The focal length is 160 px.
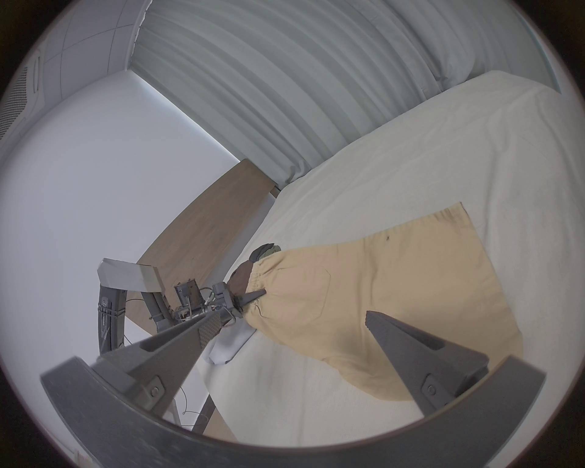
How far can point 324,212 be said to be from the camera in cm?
57.6

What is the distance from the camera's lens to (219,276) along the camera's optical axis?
3.112ft

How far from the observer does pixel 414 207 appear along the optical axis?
27.9 cm

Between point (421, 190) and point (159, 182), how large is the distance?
56.17 inches

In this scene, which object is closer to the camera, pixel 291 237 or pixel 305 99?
pixel 291 237

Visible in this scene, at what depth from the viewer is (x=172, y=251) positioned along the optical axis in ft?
2.670

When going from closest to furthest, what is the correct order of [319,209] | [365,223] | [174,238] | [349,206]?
[365,223]
[349,206]
[319,209]
[174,238]

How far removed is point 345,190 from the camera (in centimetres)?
56.7

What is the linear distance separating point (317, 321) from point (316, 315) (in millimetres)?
14

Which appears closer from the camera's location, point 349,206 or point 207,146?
point 349,206

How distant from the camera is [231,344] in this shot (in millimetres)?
393

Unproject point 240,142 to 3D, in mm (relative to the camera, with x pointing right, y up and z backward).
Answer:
(-444, 807, -1222)

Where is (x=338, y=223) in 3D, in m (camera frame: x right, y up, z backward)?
(0.139, 0.035, -0.463)

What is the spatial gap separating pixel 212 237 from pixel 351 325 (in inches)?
39.87

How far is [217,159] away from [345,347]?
1545 mm

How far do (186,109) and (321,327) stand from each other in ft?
6.086

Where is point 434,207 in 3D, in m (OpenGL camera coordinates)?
(0.278, 0.054, -0.240)

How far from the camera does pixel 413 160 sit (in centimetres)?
37.0

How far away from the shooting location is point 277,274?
0.386 m

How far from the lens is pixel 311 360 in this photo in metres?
0.236

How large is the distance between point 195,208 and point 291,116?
0.950m

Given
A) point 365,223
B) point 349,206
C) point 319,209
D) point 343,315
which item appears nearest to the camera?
point 343,315

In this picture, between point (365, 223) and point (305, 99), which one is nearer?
point (365, 223)
